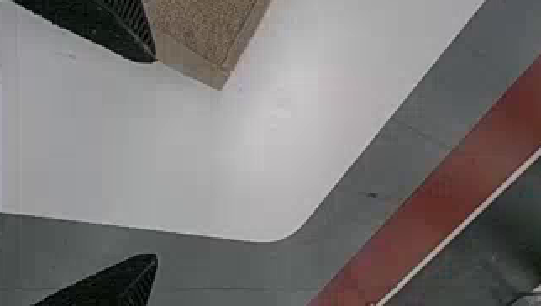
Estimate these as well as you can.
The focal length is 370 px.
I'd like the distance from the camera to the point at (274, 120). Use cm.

31.4 centimeters

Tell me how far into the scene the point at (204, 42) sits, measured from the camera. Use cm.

24.1 centimeters

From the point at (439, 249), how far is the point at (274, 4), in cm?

297.0 centimeters

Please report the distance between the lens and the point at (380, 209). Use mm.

2026 millimeters

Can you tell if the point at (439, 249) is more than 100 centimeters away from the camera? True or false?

True

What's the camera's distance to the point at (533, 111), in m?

1.976 meters

